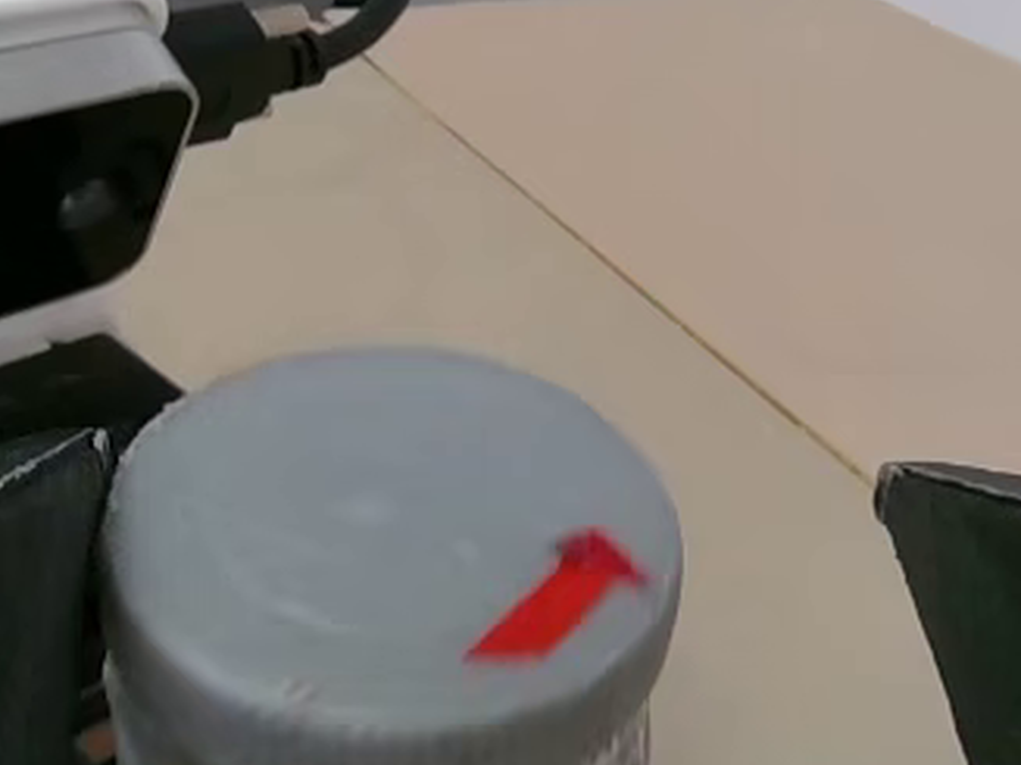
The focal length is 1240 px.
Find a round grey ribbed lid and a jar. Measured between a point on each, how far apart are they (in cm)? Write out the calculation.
Round grey ribbed lid: at (329, 529), depth ≈ 9.5 cm
Jar: at (391, 563), depth ≈ 9.5 cm
Offset in the image plane ≈ 0.5 cm
Depth offset = 9.5 - 9.5 = 0.0 cm
Straight-line distance = sqrt(offset in the image plane^2 + depth offset^2) = sqrt(0.5^2 + 0.0^2) = 0.5 cm
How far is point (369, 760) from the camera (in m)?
0.085
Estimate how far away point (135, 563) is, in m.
0.089
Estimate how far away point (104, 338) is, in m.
0.186
